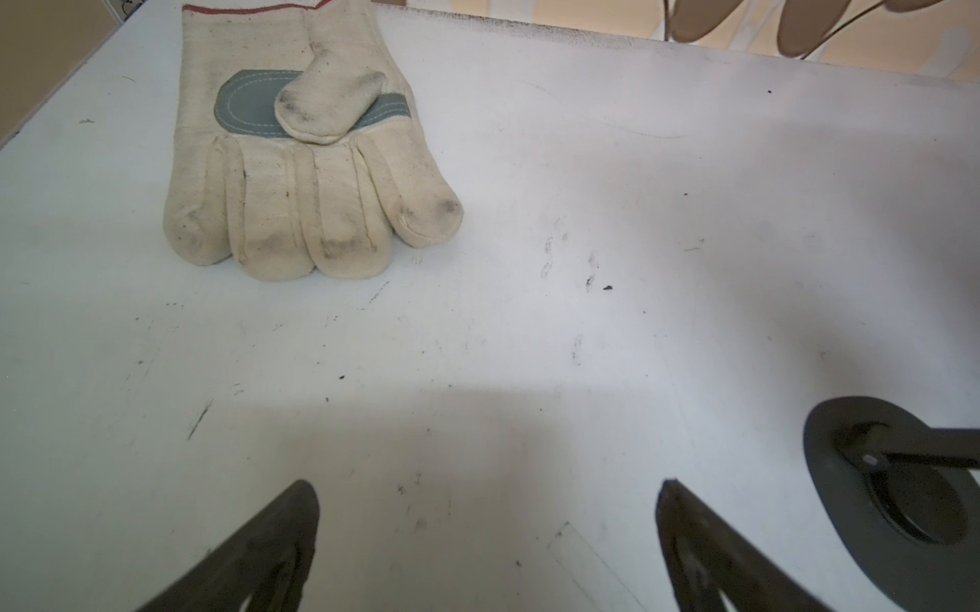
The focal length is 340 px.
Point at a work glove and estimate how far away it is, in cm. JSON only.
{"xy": [304, 164], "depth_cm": 17.9}
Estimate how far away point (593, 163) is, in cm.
23.1
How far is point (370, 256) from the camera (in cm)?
15.9
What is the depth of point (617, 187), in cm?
22.2
